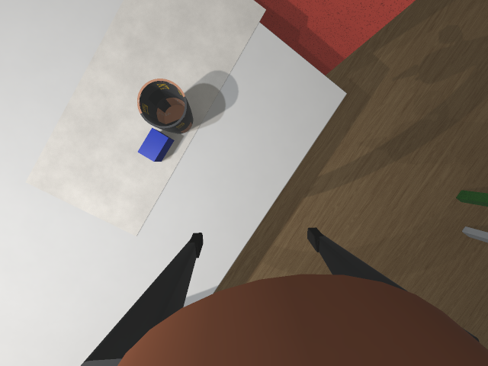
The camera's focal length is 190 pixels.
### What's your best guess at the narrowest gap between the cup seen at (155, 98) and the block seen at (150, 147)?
0.3 in

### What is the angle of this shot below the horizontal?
81 deg

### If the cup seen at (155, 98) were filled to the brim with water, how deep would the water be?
4.1 in

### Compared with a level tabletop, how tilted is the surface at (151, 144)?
0 deg

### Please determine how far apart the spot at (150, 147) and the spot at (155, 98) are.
3.4 in

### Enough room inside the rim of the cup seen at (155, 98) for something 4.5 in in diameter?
no

